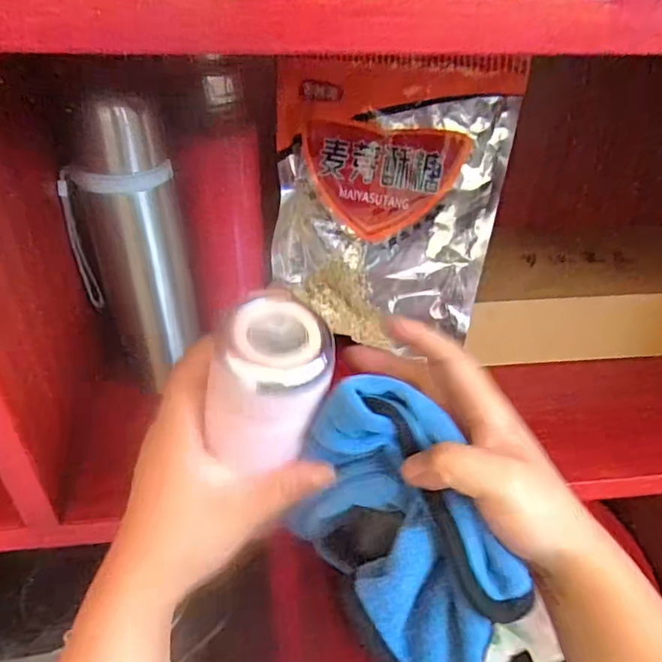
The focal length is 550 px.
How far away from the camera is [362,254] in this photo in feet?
1.598

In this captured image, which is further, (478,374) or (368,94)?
(368,94)

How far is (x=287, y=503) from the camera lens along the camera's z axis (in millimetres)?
283

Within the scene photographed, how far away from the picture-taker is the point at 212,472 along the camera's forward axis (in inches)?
11.22

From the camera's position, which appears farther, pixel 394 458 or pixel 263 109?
pixel 263 109

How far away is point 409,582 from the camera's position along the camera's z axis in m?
0.259

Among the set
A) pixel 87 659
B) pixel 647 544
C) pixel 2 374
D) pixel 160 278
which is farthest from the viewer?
pixel 647 544

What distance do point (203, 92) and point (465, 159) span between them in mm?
210

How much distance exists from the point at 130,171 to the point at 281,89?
164 millimetres

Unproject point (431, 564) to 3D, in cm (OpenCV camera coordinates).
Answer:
(4.8, 11.1, 26.0)

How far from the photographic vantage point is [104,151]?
36.6 cm

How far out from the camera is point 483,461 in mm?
255

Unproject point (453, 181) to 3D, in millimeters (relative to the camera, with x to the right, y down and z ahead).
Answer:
(99, -121, 442)

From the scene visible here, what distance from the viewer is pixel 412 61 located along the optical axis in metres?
0.434

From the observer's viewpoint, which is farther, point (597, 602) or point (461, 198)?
point (461, 198)

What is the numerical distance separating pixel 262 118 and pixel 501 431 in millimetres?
324

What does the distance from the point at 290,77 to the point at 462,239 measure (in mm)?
200

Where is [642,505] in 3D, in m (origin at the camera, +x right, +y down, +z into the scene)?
(0.377, 0.211, 0.661)

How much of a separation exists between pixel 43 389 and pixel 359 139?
0.308 meters

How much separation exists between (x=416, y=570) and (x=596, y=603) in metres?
0.098

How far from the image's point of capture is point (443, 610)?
261 millimetres

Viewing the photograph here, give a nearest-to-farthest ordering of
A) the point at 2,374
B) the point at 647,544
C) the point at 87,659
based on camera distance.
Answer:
the point at 87,659 → the point at 2,374 → the point at 647,544

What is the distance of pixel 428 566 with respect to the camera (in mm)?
260
